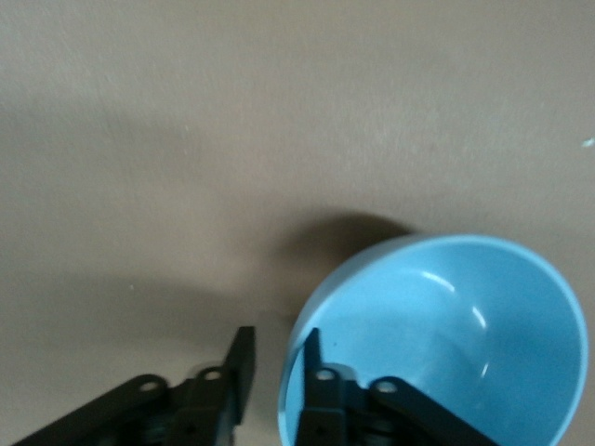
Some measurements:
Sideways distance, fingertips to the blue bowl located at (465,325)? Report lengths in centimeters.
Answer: right 9.6 centimetres
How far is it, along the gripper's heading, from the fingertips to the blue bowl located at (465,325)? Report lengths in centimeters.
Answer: ~2.4 centimetres
